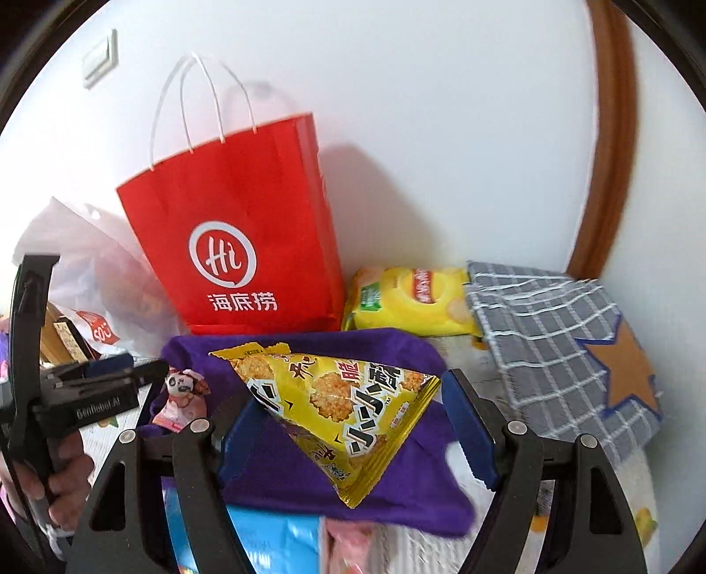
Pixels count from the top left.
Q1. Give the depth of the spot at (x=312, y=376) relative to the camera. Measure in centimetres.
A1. Approx. 9.2 cm.

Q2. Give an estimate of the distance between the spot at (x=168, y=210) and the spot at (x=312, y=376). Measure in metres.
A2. Approx. 0.253 m.

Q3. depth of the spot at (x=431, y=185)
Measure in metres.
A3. Approx. 0.342 m.

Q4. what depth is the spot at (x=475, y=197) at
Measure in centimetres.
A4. Approx. 35.2 cm.

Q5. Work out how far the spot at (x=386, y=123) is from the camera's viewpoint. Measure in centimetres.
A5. Approx. 28.6 cm.

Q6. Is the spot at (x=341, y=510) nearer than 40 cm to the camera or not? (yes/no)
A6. Yes.

